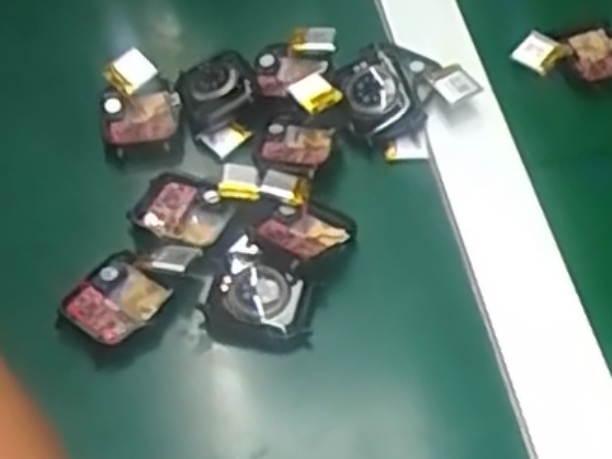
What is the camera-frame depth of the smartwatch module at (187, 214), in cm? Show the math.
Edges: (145, 190), (222, 233)
Actual span parallel to the image plane ≈ 3.9 cm
Span in the image = √((222 − 145)² + (233 − 190)²) = 88 px
Focal length ≈ 940 px
Depth = focal length × actual span / span in the image = 940 × 3.9 / 88 = 41.7 cm
